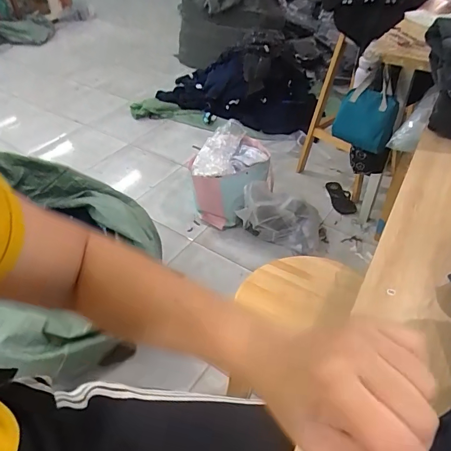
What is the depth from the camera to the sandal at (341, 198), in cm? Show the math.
Edge pixels: (333, 181), (348, 215)
Physical size across the line of sight ≈ 17.2 cm
Size in the image = √((348 − 333)² + (215 − 181)²) = 37 px
Focal length ≈ 390 px
Depth = focal length × physical size ÷ size in the image = 390 × 17.2 ÷ 37 = 181.3 cm
